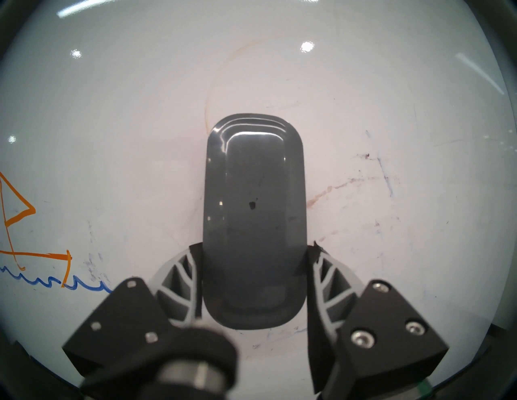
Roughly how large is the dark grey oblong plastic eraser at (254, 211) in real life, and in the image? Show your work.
True span ~ 12.7 cm
Endpoints: (253, 329), (256, 114)
Apparent span = sqrt((256 - 253)**2 + (329 - 114)**2) = 215 px
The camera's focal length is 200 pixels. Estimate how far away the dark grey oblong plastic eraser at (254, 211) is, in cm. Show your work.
Depth = focal length * true span / apparent span = 200 * 12.7 / 215 = 11.8 cm
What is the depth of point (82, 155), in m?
0.134
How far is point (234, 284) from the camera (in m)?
0.106
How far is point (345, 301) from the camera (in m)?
0.073
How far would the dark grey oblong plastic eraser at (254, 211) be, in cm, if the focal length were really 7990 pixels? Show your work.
Depth = focal length * true span / apparent span = 7990 * 12.7 / 215 = 472.0 cm
